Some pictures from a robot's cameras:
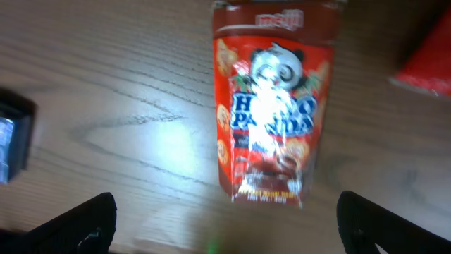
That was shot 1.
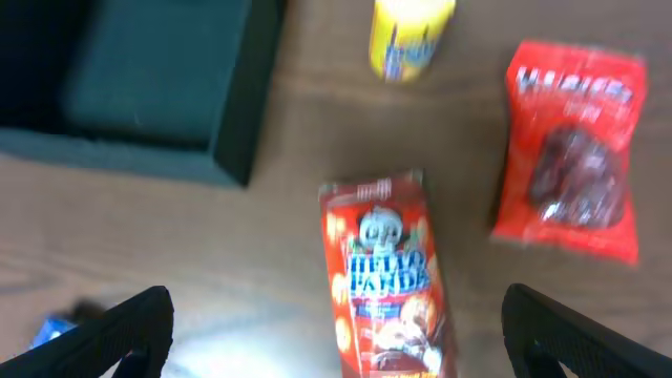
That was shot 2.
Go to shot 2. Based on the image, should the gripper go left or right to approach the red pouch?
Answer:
right
